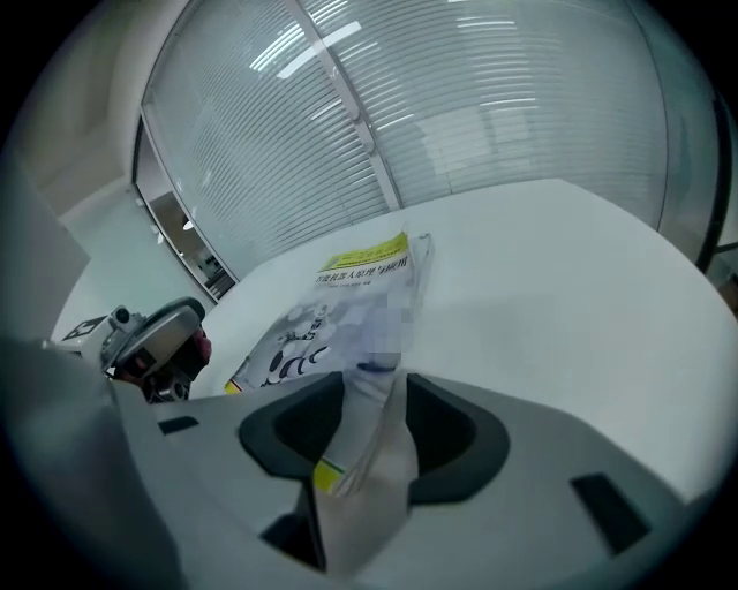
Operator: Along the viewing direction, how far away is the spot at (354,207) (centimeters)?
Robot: 52
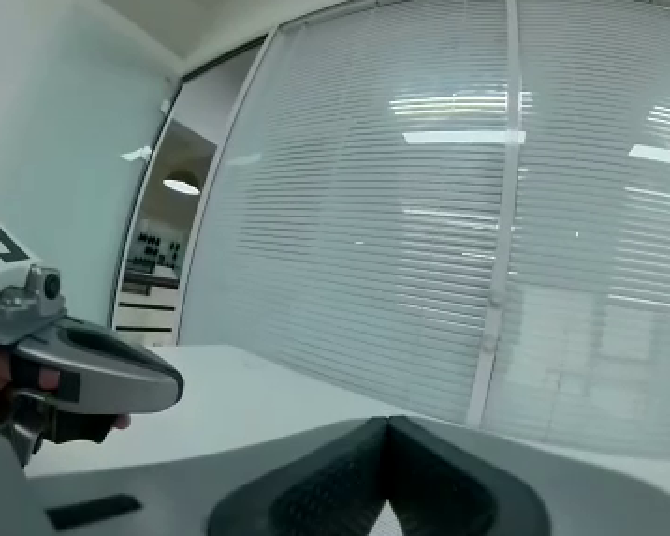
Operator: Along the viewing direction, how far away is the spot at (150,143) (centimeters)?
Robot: 156
